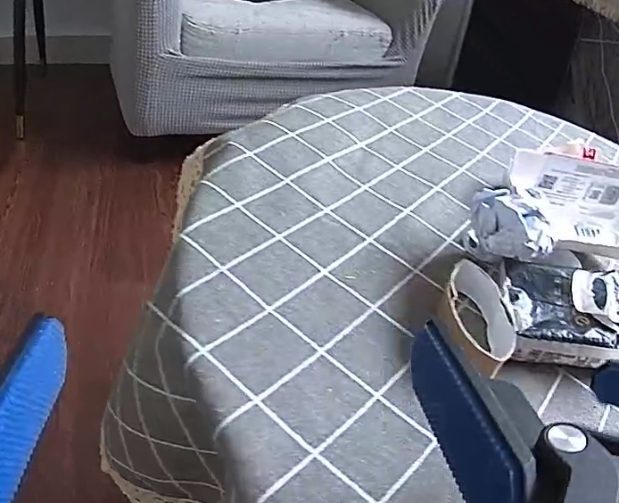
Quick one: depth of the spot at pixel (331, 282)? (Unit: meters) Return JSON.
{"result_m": 0.276}
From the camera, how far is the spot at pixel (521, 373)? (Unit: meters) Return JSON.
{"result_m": 0.251}
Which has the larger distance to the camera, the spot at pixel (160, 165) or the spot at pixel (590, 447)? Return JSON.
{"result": "spot at pixel (160, 165)"}
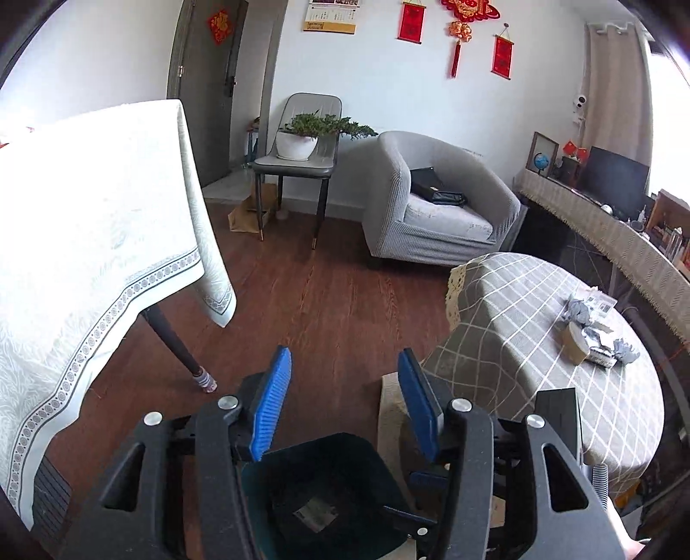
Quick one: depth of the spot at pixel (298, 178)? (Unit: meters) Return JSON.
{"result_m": 1.631}
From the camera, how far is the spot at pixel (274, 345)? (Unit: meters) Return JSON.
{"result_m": 0.847}
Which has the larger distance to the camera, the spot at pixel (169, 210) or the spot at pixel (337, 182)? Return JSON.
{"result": "spot at pixel (337, 182)"}
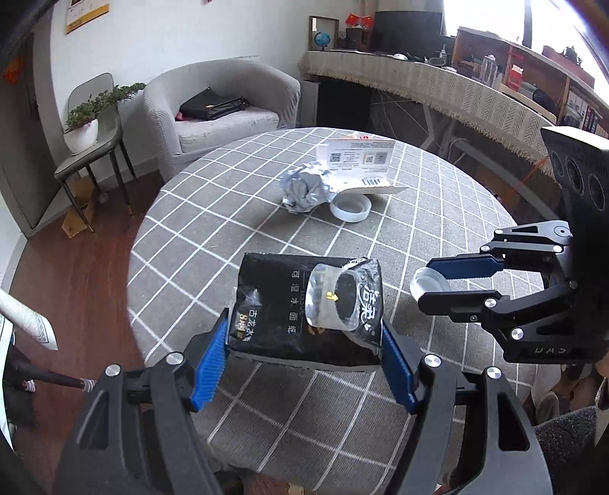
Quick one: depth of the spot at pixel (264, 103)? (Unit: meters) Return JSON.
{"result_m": 1.008}
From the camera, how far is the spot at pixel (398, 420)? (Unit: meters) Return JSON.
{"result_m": 0.102}
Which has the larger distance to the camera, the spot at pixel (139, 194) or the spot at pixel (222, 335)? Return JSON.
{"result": "spot at pixel (139, 194)"}
